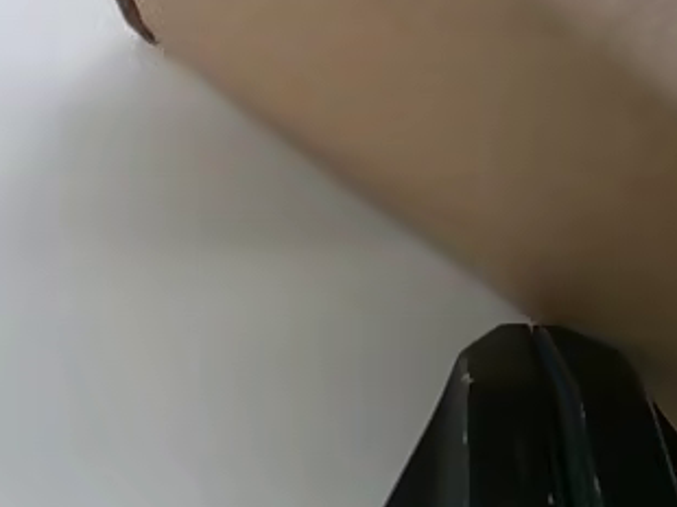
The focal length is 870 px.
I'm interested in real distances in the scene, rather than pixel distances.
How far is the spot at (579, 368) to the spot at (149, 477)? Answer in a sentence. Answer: Between the spot at (579, 368) and the spot at (149, 477), the distance is 4.6 cm.
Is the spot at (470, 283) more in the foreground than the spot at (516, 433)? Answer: no
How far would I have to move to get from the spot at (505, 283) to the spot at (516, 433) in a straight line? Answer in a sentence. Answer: As the crow flies, the spot at (505, 283) to the spot at (516, 433) is 2.4 cm.
